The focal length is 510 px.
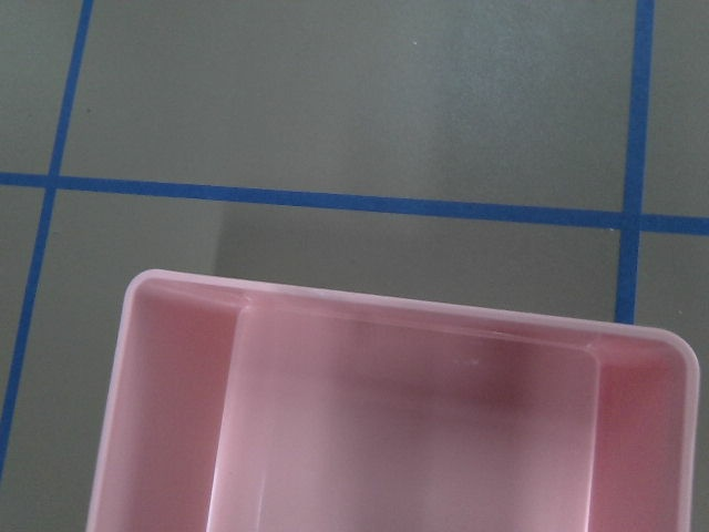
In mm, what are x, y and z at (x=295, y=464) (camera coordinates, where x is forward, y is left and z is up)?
(319, 38, -125)

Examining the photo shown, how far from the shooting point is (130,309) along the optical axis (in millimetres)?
246

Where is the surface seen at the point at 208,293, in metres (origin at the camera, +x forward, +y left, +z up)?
(0.274, 0.079, -0.015)

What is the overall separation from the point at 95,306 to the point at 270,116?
0.609 ft

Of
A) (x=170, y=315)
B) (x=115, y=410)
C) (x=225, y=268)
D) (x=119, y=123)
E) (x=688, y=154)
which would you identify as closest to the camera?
(x=115, y=410)

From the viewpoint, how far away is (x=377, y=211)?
33.2cm

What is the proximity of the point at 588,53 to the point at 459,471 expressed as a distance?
0.264m

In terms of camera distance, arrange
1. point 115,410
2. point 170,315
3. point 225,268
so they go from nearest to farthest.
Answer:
point 115,410, point 170,315, point 225,268

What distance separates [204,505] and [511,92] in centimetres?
32.3

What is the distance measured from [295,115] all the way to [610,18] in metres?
0.209

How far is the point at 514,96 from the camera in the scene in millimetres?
322

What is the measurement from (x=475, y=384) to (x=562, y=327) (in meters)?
0.111

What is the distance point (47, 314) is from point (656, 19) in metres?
0.456

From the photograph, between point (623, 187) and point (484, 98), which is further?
point (484, 98)

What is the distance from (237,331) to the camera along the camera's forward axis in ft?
1.108

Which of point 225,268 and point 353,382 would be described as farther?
point 225,268

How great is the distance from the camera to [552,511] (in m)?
0.285

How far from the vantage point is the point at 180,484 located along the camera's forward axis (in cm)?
29.4

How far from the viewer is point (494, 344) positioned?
0.994 feet

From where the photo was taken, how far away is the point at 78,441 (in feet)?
1.179

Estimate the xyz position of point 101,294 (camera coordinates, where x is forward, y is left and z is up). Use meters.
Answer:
(0.370, 0.184, -0.022)

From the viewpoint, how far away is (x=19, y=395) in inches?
14.77

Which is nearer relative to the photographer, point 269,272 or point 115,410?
point 115,410
